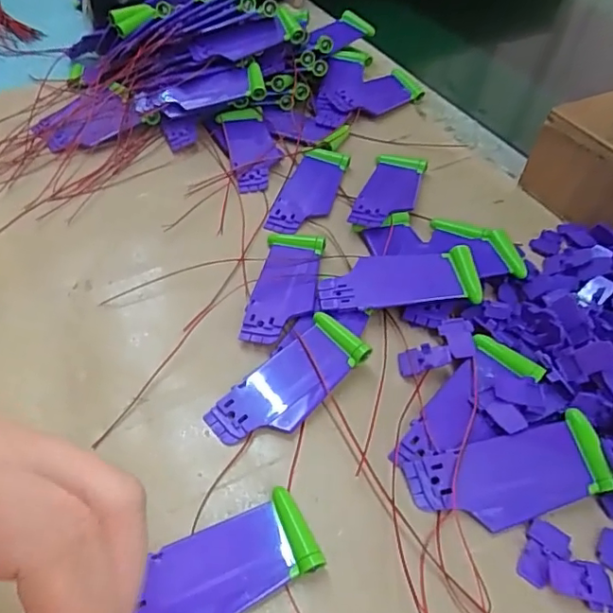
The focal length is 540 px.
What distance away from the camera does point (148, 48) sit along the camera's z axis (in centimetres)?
43.9

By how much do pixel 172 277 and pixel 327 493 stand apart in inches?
6.29

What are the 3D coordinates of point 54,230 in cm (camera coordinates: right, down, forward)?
(-17.7, -5.3, 36.3)

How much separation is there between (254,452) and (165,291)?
119 mm

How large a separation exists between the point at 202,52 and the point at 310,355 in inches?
11.05

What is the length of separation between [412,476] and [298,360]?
0.08 meters

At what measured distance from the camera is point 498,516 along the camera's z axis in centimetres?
25.3

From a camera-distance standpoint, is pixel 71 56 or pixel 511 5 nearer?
pixel 71 56

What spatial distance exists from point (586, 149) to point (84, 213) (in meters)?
0.34

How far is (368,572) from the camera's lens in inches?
9.38

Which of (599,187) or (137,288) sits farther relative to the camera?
(599,187)

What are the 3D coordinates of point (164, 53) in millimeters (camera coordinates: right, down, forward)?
(-119, -210, 439)

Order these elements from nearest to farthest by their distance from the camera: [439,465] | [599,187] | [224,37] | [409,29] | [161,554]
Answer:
[161,554]
[439,465]
[599,187]
[224,37]
[409,29]

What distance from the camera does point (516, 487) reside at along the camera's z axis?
10.22 inches

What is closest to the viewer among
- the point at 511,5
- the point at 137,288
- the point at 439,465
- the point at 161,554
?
the point at 161,554

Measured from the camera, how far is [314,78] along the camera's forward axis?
0.48 m

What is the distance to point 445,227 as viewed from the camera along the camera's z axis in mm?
368

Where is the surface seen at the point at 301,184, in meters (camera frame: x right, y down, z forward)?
(-0.005, -0.089, 0.398)

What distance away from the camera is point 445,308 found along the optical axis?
1.073 feet

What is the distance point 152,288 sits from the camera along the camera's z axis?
33.0 cm

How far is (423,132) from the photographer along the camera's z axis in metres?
0.46

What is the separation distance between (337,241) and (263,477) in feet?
0.56

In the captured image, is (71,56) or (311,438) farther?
(71,56)
